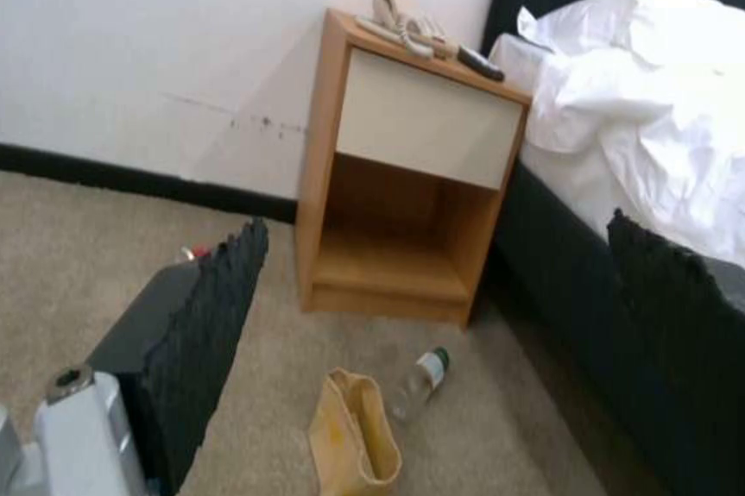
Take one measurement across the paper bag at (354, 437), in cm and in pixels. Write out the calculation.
Real span ≈ 13.6 cm
Endpoints: (310, 445), (392, 432)
Span in pixels = √((392 - 310)² + (445 - 432)²) = 83 px
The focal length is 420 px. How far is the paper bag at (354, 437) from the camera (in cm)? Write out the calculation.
Distance = focal length × real span / span in pixels = 420 × 13.6 / 83 = 68.8 cm
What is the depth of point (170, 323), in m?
0.08
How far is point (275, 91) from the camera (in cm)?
103.7
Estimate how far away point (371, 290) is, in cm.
94.3
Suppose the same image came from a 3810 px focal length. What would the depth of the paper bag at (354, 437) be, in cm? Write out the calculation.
Distance = focal length × real span / span in pixels = 3810 × 13.6 / 83 = 624.3 cm
